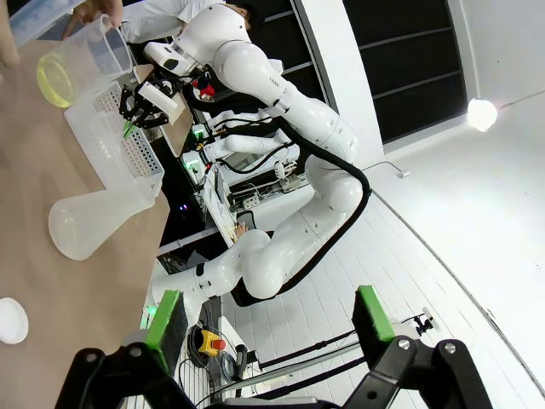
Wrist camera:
Seen from the camera, pixel (444, 141) lies at a depth of 15.9ft.
The vector from pixel (48, 281) to pixel (94, 308) has a length of 0.3ft.
distance from pixel (363, 13) to pixel (431, 311) is roughly 14.1ft
From the viewpoint of this photo, pixel (431, 311) is 8.5ft away.
From the lens, pixel (94, 308) is about 1.4ft away.
